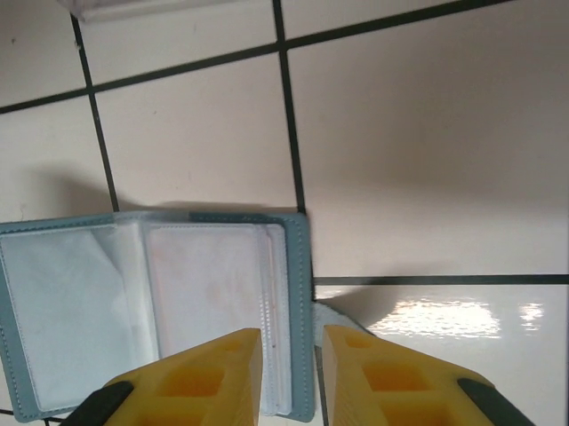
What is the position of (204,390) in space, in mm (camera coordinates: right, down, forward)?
(-16, 35, 71)

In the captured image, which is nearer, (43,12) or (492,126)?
(492,126)

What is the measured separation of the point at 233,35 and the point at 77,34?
0.08 metres

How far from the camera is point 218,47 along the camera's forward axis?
5.81 inches

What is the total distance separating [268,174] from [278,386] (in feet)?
0.34

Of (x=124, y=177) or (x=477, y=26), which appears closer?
(x=477, y=26)

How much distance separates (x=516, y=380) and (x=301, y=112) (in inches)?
5.50

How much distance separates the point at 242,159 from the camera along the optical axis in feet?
0.51

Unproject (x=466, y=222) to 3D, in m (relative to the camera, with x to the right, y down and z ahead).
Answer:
(0.070, 0.002, 0.134)

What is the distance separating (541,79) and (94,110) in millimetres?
190

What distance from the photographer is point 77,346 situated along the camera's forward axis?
0.580 ft

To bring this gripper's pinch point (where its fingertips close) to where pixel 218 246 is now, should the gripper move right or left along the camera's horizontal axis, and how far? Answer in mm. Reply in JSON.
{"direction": "left", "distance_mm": 32}

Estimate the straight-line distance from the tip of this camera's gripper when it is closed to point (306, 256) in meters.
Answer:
0.06

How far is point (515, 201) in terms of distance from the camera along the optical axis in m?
0.13

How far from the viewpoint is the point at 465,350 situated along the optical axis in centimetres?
14.4

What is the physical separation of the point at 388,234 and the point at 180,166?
0.10 m

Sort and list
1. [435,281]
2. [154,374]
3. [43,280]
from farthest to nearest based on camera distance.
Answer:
[43,280], [435,281], [154,374]

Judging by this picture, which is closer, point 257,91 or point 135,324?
point 257,91

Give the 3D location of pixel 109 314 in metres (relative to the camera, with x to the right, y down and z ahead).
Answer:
(-0.089, 0.050, 0.179)

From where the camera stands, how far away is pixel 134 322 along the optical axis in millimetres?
182

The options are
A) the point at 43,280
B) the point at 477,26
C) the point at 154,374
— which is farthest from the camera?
the point at 43,280

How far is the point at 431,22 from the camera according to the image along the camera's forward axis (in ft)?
0.40

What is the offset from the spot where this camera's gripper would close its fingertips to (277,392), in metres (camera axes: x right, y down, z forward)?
(-0.005, 0.052, 0.078)

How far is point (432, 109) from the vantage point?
129mm

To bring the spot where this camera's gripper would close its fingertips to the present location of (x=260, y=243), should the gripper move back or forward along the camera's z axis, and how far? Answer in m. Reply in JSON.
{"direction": "forward", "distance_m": 0.062}

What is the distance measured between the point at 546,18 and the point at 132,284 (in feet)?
0.66

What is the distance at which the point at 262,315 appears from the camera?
0.16 meters
